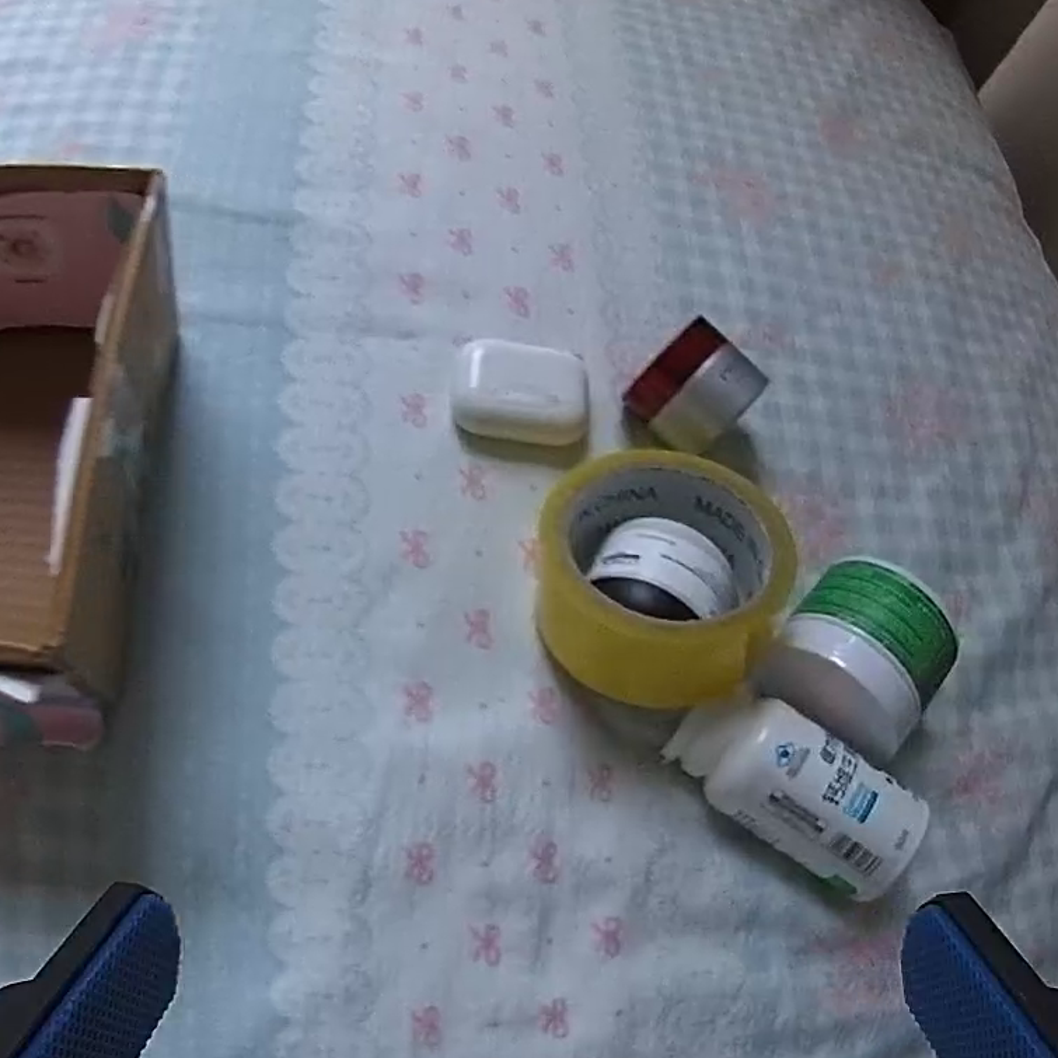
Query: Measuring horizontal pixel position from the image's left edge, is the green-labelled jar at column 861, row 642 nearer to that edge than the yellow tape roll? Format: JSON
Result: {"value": "no"}
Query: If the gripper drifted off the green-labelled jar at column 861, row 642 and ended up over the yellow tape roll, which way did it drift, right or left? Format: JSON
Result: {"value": "left"}
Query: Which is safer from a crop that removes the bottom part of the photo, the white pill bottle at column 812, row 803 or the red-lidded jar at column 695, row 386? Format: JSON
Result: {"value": "the red-lidded jar"}
